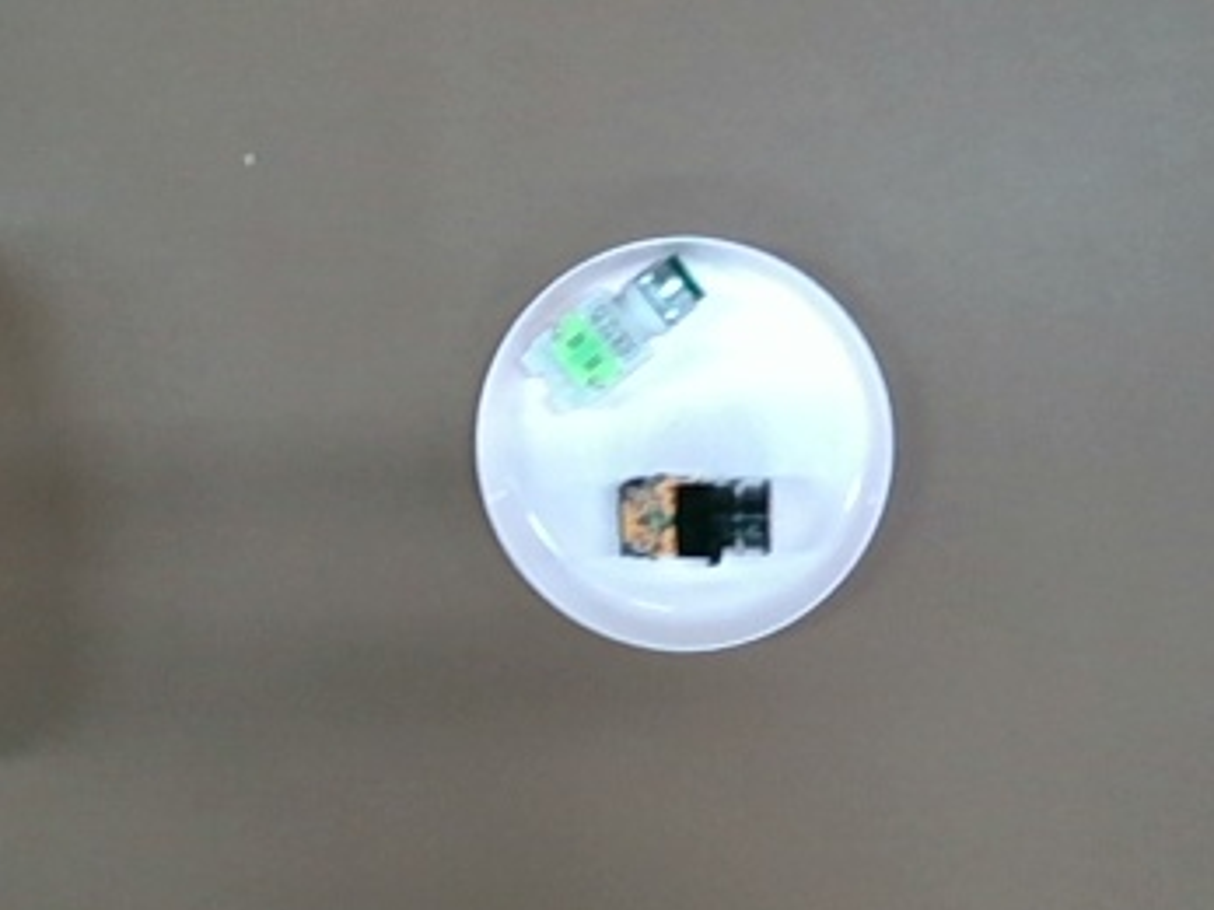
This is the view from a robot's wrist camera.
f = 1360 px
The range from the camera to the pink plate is 60.5 centimeters.
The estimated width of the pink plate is 18.7 centimeters.
